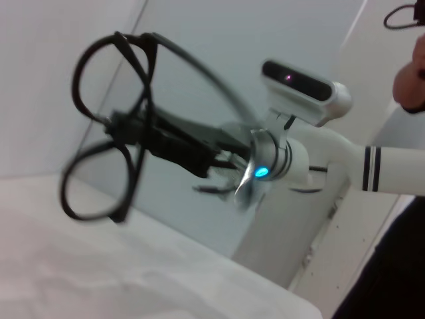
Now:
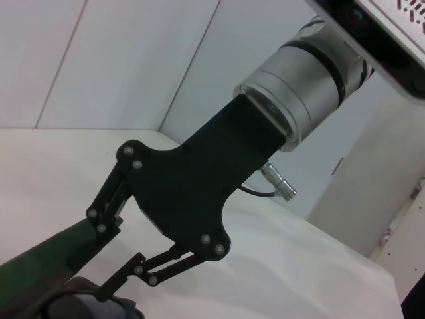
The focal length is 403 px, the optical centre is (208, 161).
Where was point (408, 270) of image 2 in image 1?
[331, 288]
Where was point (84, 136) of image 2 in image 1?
out of view
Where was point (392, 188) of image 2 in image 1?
[310, 209]
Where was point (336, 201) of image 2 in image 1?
[260, 226]
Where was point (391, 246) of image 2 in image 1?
[313, 266]
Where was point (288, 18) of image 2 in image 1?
[201, 53]
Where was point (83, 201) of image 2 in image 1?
out of view
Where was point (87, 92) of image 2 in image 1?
out of view
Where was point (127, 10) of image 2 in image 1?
[18, 47]
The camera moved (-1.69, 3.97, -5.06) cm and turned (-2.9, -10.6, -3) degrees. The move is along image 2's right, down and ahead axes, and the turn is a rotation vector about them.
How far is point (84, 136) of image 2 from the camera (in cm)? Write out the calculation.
Same point in image 1: out of view, so can't triangulate
Depth ~ 64.3 cm
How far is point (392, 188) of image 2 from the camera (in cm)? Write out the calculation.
Same point in image 1: (310, 209)
Lens distortion: small
Without the rotation = (310, 209) rotated by (2.9, 10.6, 3) degrees = (391, 199)
Disparity in y = 199 - 188 = 11 px
Pixels from centre = 199 - 161 = 38 px
Depth = (focal length * move down - pixels from centre * move ahead) / disparity = (403 * 3.97 - 38 * (-5.06)) / 11 = (1599.91 - (-192.28)) / 11 = 1792.19 / 11 = 162.9 cm
